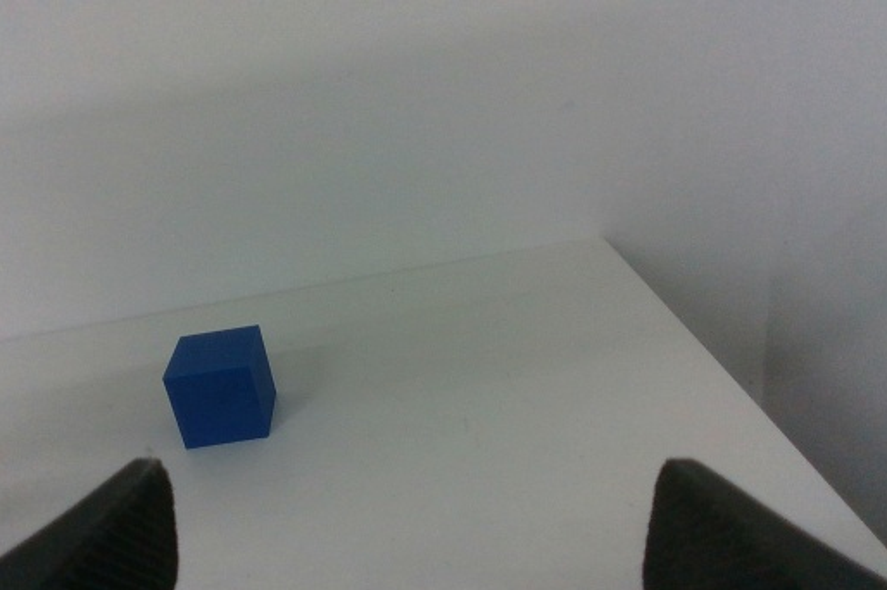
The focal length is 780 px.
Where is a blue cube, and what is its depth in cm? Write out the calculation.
Location: (220, 387)
Endpoints: (211, 333), (228, 442)
Size in the image = sqrt((228 - 211)^2 + (442 - 333)^2) = 110 px
True size ≈ 6.7 cm
Distance from the camera = focal length * true size / size in the image = 780 * 6.7 / 110 = 47.5 cm
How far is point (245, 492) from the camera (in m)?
0.42
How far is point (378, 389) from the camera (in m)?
0.50
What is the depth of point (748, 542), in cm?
9.0
